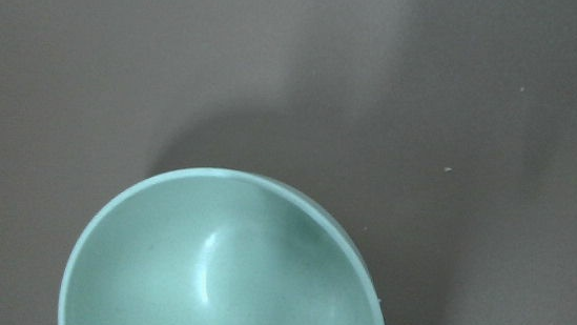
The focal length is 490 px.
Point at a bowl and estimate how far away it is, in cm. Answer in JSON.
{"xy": [208, 272], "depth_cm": 22.4}
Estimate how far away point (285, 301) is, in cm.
22.0
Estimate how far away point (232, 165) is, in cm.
23.5
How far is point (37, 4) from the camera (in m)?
0.25
